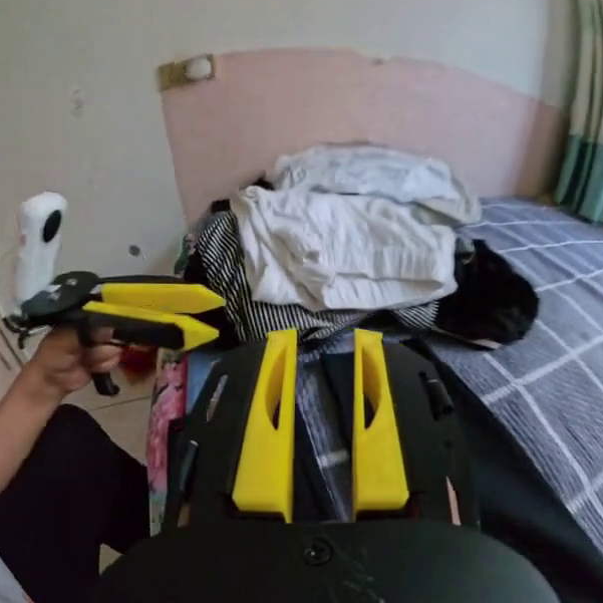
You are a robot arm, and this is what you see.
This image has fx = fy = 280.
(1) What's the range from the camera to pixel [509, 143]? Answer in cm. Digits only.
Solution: 105.5
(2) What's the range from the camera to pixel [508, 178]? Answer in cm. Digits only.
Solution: 116.2
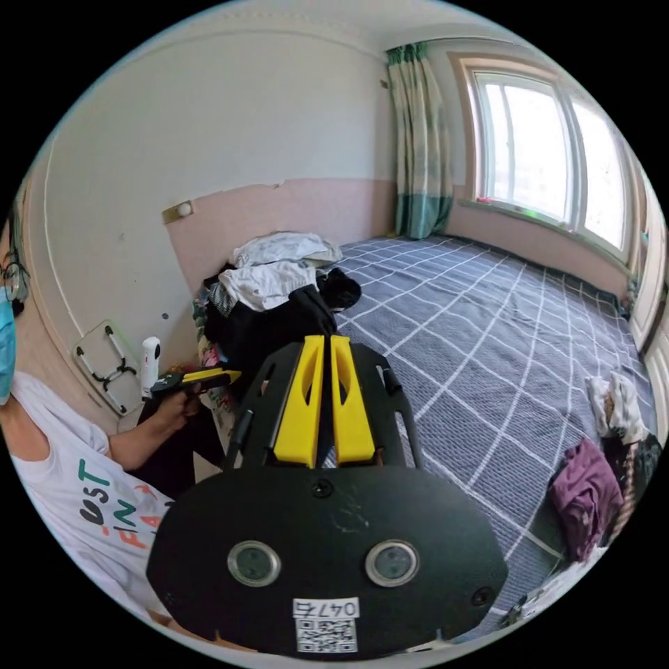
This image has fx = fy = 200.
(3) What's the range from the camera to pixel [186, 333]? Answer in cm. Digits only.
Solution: 119.9
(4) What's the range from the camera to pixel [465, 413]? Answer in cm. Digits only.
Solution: 40.1
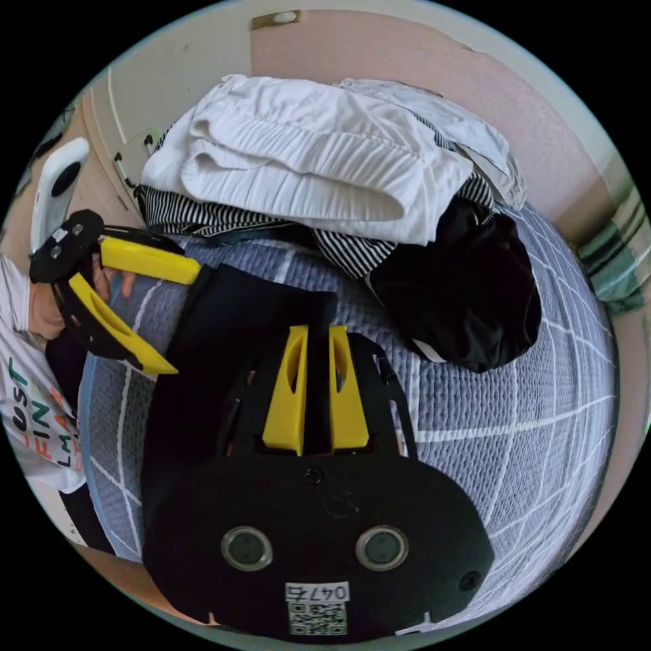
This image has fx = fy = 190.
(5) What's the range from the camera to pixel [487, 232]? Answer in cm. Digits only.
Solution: 16.5
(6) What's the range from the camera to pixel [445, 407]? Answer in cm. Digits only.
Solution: 16.9
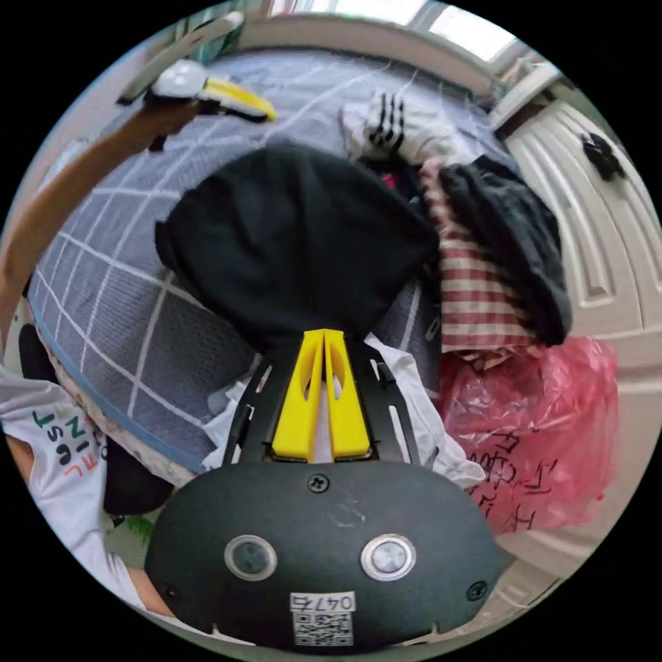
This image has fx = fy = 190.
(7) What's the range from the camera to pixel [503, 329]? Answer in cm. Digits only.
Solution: 20.6
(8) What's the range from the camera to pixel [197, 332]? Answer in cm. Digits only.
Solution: 24.5
